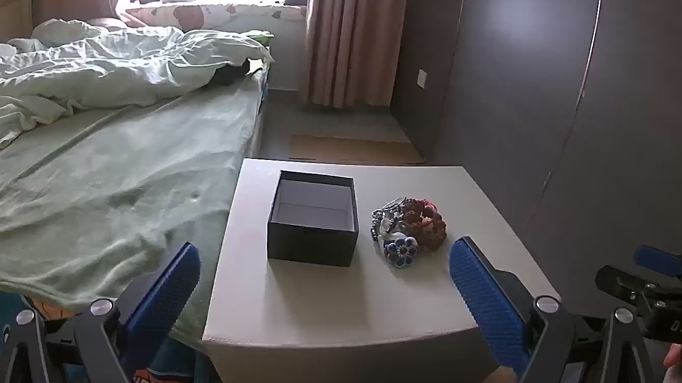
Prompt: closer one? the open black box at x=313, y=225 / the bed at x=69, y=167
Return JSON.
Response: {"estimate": "open black box"}

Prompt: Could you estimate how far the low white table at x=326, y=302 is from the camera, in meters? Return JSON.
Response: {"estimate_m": 0.318}

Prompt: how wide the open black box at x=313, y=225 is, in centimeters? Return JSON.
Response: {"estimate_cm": 10.4}

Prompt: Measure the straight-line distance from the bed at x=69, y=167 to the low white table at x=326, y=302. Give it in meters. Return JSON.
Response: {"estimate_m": 0.522}

